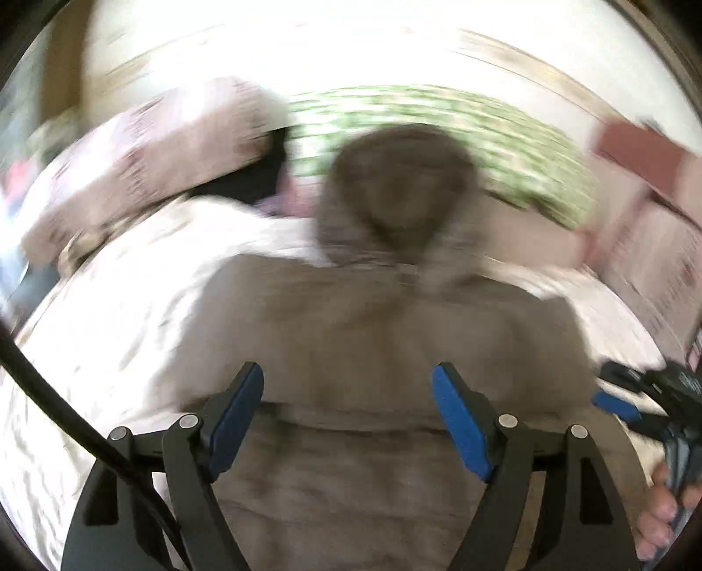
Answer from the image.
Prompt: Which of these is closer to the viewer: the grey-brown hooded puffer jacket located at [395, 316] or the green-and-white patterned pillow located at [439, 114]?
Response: grey-brown hooded puffer jacket

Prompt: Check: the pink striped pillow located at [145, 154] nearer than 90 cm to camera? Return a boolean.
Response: True

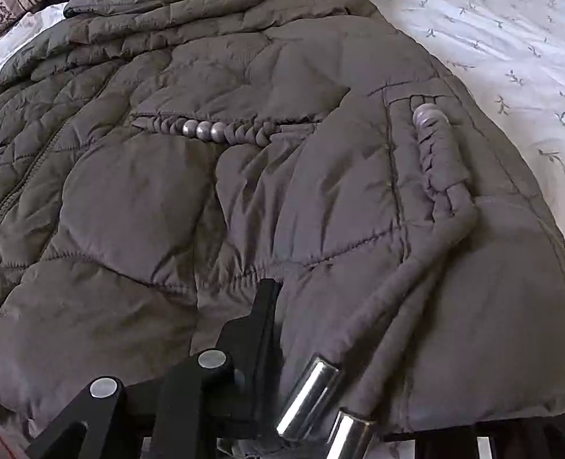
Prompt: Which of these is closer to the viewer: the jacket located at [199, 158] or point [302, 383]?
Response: point [302, 383]

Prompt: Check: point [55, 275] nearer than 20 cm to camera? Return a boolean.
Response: True

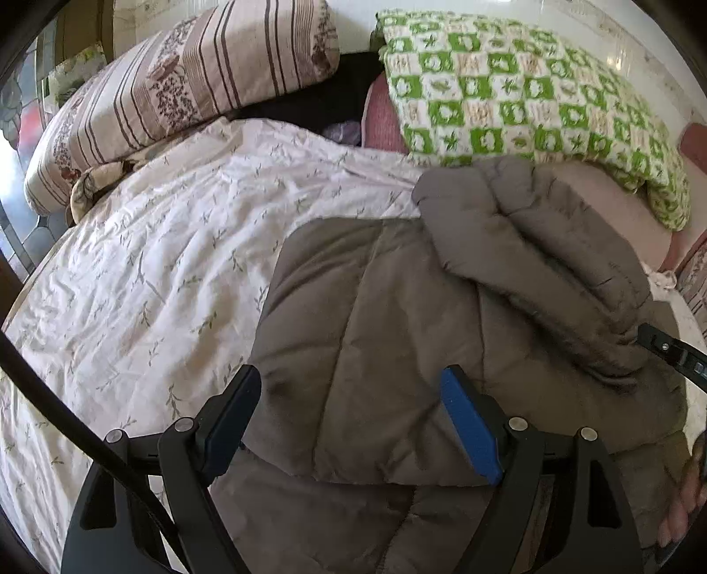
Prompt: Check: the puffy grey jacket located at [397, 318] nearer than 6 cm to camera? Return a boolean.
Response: False

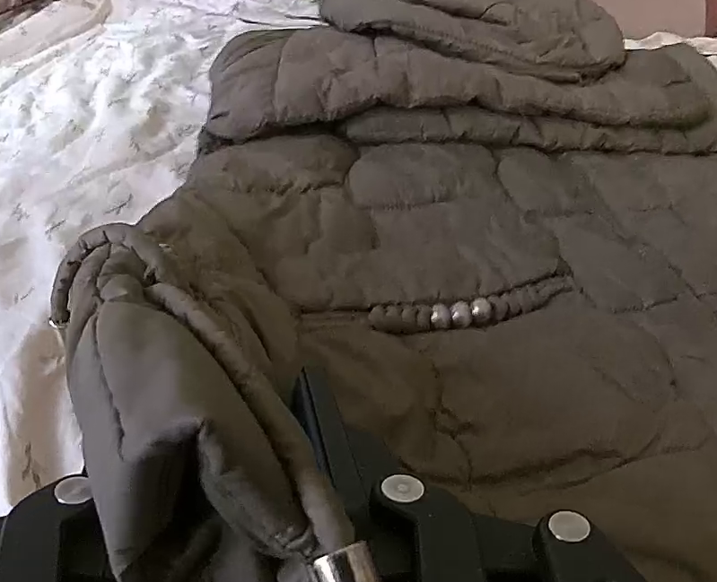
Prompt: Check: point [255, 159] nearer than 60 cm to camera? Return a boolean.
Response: True

